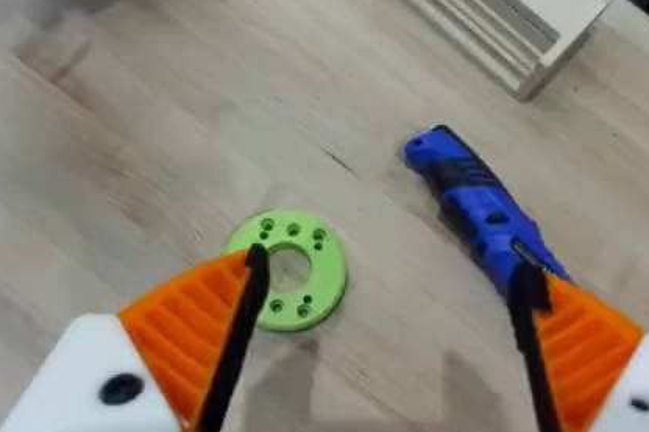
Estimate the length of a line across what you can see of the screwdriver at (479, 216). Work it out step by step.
True size ≈ 4.7 cm
Endpoints: (458, 232), (509, 195)
Size in pixels = √((509 - 458)² + (232 - 195)²) = 63 px
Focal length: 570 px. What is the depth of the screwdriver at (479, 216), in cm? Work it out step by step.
Distance from the camera = focal length · true size / size in pixels = 570 · 4.7 / 63 = 42.5 cm
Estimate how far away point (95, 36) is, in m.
0.457
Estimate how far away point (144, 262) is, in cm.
41.4
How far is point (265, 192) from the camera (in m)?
0.443
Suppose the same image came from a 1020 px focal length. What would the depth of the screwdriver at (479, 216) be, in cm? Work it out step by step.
Distance from the camera = focal length · true size / size in pixels = 1020 · 4.7 / 63 = 76.1 cm
